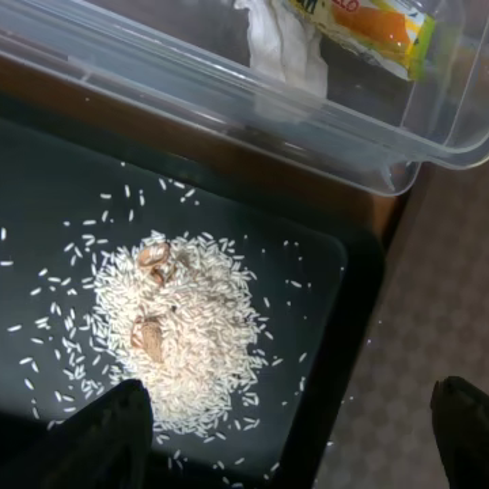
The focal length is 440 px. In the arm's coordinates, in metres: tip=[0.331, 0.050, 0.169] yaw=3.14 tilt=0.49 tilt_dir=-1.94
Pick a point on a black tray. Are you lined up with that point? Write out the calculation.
Black tray: at (27, 185)
Going straight down, the gripper lands at: (233, 302)
Offset right in the picture ≈ -0.115 m
Offset up in the picture ≈ 0.067 m
Picture right, in the arm's axes = (cos(yaw), sin(yaw)) = (cos(3.14), sin(3.14)) = (-1.000, 0.002)
Picture up, in the arm's axes = (-sin(yaw), cos(yaw)) = (-0.002, -1.000)
Move = offset right × picture right + offset up × picture up = -0.115 × (-1.000, 0.002) + 0.067 × (-0.002, -1.000) = (0.115, -0.067) m
Goal = tip + move = (0.331, 0.050) + (0.115, -0.067) = (0.446, -0.017) m
Distance to move = √(0.115² + (-0.067)²) = 0.133 m
Lined up (within 0.02 m)? 0.133 ≥ 0.02, so no
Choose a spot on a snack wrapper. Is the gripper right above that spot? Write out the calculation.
Snack wrapper: at (381, 27)
Going straight down, the gripper lands at: (233, 302)
Offset right in the picture ≈ 0.084 m
Offset up in the picture ≈ 0.161 m
Picture right, in the arm's axes = (cos(yaw), sin(yaw)) = (cos(3.14), sin(3.14)) = (-1.000, 0.002)
Picture up, in the arm's axes = (-sin(yaw), cos(yaw)) = (-0.002, -1.000)
Move = offset right × picture right + offset up × picture up = 0.084 × (-1.000, 0.002) + 0.161 × (-0.002, -1.000) = (-0.084, -0.161) m
Goal = tip + move = (0.331, 0.050) + (-0.084, -0.161) = (0.247, -0.111) m
Distance to move = √((-0.084)² + (-0.161)²) = 0.182 m
Lined up (within 0.02 m)? 0.182 ≥ 0.02, so no
